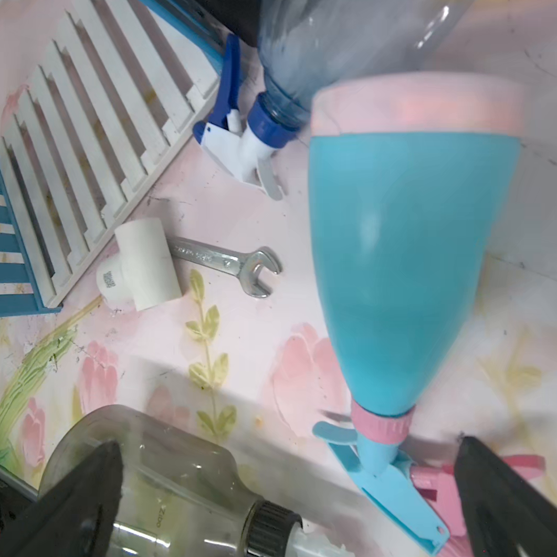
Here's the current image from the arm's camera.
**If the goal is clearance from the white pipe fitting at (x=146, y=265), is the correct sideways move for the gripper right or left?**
right

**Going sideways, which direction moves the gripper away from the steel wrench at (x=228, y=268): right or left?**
right

